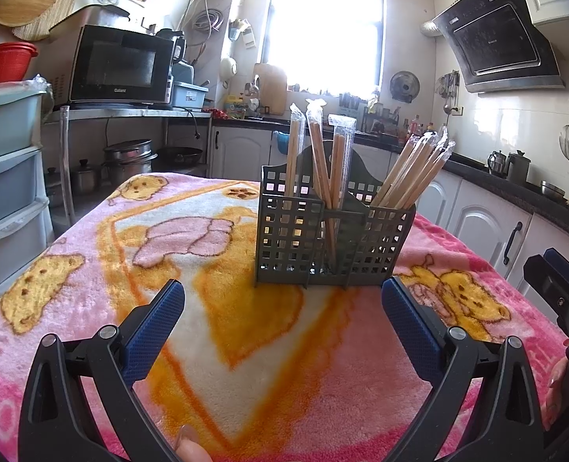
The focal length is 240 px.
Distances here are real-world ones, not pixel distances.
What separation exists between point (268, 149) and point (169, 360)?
1525 millimetres

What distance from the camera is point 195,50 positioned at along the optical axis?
1.41 metres

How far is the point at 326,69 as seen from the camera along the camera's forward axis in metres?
1.83

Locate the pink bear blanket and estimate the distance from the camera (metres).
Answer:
(239,320), 0.217 metres

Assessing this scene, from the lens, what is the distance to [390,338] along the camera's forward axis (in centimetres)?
20.9

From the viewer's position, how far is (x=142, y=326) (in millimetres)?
72

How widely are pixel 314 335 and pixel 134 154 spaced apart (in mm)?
964

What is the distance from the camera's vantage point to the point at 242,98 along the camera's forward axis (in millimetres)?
1811

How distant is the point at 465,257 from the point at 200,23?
6.857 ft

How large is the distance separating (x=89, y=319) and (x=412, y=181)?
1.220ft

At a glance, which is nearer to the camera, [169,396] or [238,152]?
[169,396]

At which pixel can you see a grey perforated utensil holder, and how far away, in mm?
[330,237], 258 mm

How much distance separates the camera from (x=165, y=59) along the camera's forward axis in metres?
0.65

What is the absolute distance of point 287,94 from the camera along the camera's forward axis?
1905 mm

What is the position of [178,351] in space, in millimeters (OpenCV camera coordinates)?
(-87, 101, 169)

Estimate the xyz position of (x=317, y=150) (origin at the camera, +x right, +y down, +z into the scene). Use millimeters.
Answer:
(29, -71, 206)

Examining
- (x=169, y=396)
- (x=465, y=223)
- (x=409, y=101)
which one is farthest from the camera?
(x=409, y=101)

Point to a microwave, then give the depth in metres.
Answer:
(122,65), 0.515 metres

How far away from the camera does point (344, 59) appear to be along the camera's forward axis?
1776 mm

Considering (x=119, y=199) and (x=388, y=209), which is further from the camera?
(x=119, y=199)
